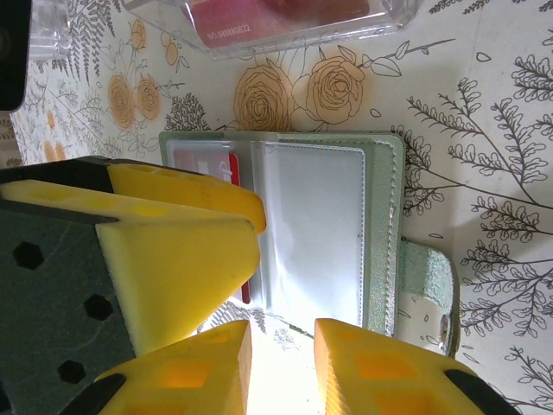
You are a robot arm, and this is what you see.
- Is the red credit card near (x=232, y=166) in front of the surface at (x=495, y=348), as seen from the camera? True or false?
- false
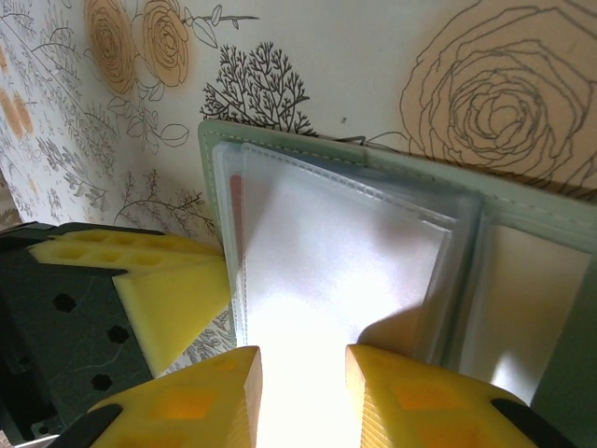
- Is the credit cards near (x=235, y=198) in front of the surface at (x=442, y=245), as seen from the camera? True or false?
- false
